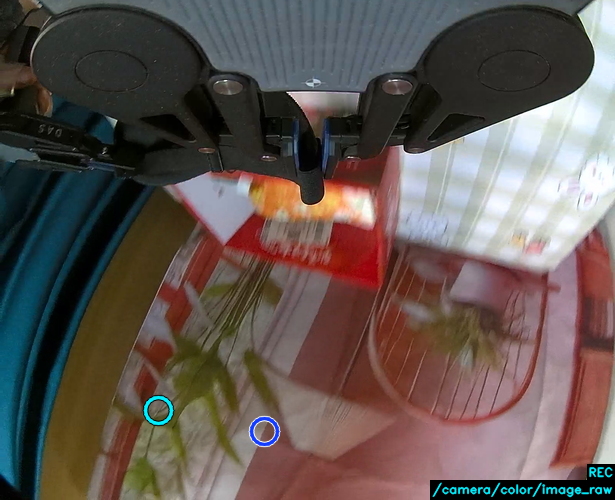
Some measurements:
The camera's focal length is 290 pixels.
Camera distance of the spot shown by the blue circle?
~45.1 centimetres
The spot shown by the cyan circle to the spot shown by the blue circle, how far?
~24.8 centimetres
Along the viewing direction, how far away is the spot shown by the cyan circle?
~48.2 centimetres
